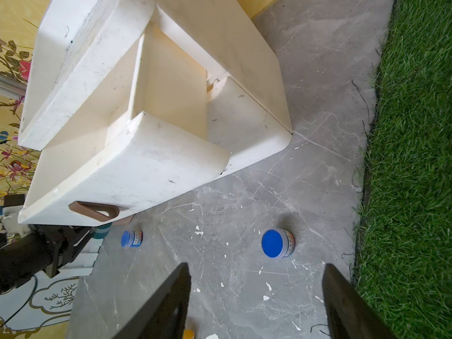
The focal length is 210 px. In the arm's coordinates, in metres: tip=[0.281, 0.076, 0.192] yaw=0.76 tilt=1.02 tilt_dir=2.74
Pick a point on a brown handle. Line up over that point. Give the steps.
Brown handle: at (89, 209)
Going straight down, the gripper lands at: (338, 265)
Offset right in the picture ≈ -0.177 m
Offset up in the picture ≈ 0.044 m
Picture right, in the arm's axes = (cos(yaw), sin(yaw)) = (cos(0.76), sin(0.76)) = (0.725, 0.689)
Picture up, in the arm's axes = (-sin(yaw), cos(yaw)) = (-0.689, 0.725)
Move = offset right · picture right + offset up · picture up = -0.177 · (0.725, 0.689) + 0.044 · (-0.689, 0.725) = (-0.159, -0.090) m
New position = tip + move = (0.281, 0.076) + (-0.159, -0.090) = (0.122, -0.014) m
Length of the move = √((-0.159)² + (-0.090)²) = 0.183 m
Lined up already (within 0.02 m)? 0.183 ≥ 0.02, so no
